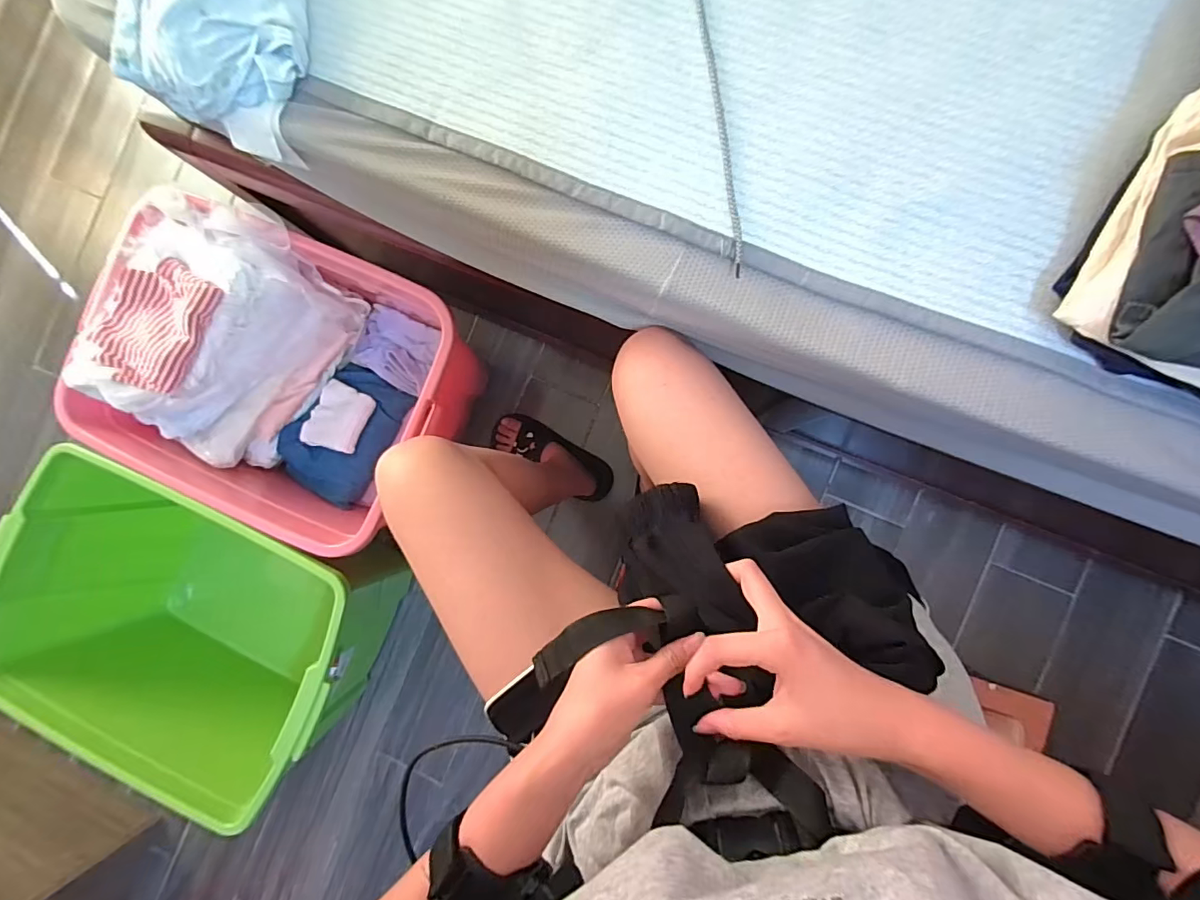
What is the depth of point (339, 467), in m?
0.843
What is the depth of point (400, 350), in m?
0.896
